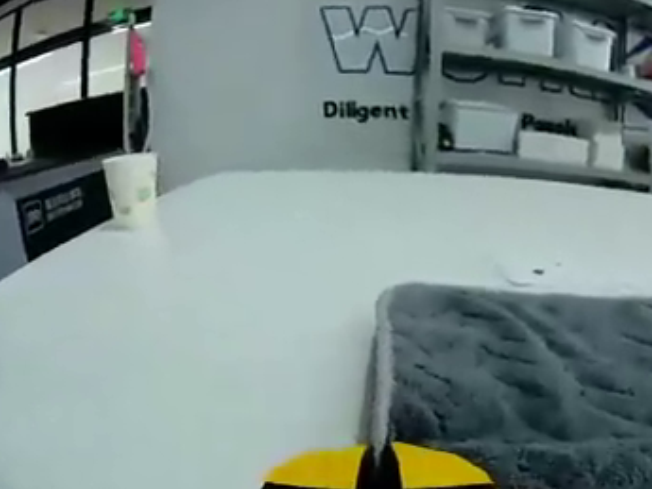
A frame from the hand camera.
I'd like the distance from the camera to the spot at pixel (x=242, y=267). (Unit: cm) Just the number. 32.1
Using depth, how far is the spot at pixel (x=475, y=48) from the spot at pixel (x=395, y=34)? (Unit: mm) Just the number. 726
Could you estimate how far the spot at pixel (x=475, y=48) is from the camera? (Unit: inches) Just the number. 66.5
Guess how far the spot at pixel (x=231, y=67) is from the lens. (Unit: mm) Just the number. 2307
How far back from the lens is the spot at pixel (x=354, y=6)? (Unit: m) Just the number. 2.212
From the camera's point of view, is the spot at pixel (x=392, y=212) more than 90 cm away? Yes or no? No
